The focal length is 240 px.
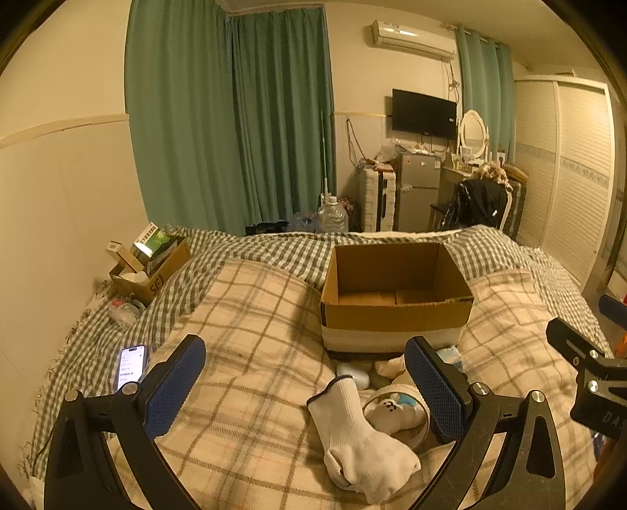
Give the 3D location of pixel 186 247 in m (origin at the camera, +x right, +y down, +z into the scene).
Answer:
(-0.321, -0.056, 0.602)

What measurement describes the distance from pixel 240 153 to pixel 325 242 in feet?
6.308

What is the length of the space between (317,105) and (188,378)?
2.442 m

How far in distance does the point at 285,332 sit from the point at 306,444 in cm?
17.3

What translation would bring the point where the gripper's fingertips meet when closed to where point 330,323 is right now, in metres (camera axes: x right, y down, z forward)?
(0.035, 0.040, 0.188)

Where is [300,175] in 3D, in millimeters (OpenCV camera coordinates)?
(-39, -910, 2252)

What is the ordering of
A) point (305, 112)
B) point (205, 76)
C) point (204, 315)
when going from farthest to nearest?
point (305, 112) > point (205, 76) > point (204, 315)

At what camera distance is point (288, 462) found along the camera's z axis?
16.5 centimetres

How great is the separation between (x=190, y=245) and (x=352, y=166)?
1.931m

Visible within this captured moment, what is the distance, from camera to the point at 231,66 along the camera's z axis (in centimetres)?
161.7

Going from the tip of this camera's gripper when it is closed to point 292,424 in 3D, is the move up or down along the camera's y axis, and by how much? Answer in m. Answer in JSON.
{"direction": "down", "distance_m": 0.121}

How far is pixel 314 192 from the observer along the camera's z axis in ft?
7.737

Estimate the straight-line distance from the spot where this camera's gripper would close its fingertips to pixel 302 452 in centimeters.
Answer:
14.6

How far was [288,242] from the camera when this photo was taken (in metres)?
0.573

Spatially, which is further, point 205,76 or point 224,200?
point 224,200

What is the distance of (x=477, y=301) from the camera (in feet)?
1.190

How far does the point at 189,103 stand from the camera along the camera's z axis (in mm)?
1083

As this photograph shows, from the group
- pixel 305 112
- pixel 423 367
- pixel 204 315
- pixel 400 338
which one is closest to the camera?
pixel 423 367

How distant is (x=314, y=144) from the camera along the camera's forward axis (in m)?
2.125

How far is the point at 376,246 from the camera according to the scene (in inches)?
17.42

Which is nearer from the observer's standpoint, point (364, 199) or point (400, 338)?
point (400, 338)

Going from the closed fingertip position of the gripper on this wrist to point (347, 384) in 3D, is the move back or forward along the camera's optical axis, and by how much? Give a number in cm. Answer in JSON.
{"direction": "forward", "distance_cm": 7.6}

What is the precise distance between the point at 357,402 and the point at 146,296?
506 mm

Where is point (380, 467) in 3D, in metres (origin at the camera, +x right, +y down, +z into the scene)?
(0.059, 0.155, 0.133)

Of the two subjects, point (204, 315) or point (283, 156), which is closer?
point (204, 315)

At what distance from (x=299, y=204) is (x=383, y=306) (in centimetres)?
222.7

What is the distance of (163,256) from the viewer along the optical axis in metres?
0.517
